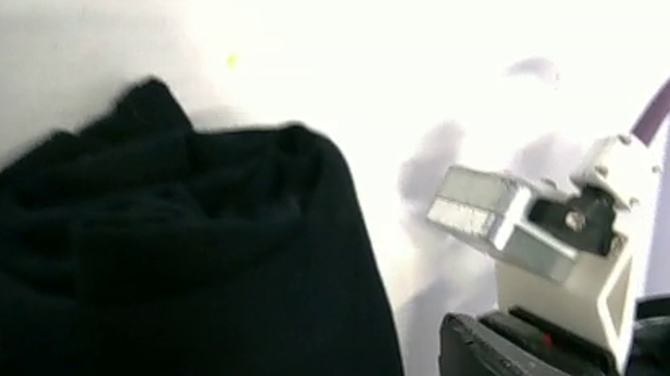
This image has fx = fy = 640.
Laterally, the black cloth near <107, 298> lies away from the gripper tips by 2.5 cm to the left.
